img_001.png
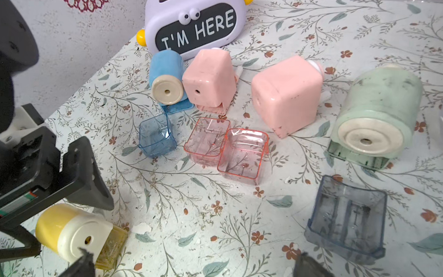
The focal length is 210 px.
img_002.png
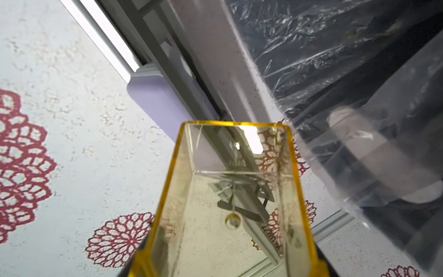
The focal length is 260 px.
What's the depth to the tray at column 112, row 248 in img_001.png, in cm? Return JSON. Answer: {"estimate_cm": 23.8}
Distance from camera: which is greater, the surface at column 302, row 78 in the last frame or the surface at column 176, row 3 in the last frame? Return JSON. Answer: {"estimate": "surface at column 176, row 3 in the last frame"}
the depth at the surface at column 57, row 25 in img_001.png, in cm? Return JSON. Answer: {"estimate_cm": 47.8}
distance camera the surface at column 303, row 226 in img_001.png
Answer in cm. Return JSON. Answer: {"estimate_cm": 23.7}
